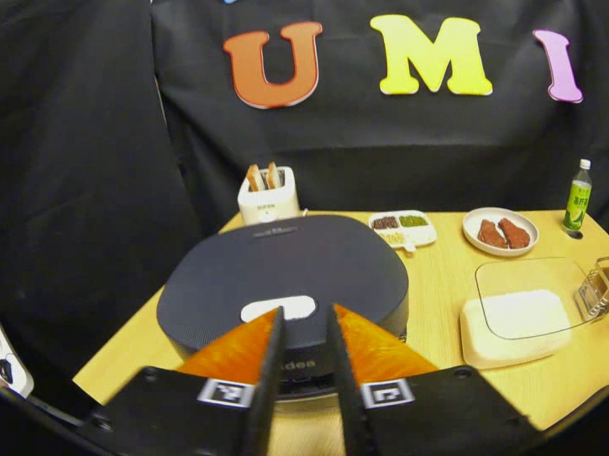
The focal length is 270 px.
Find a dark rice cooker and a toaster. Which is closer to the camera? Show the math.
Dark rice cooker: at (285, 255), depth ≈ 24.8 cm
Toaster: at (268, 198), depth ≈ 55.9 cm
Depths: 24.8 < 55.9
Answer: dark rice cooker
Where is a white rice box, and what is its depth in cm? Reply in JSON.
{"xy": [515, 322], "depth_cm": 31.1}
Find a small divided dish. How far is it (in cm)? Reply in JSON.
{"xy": [402, 227], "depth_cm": 66.0}
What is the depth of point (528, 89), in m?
0.593
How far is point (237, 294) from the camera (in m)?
0.199
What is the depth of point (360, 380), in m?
0.073
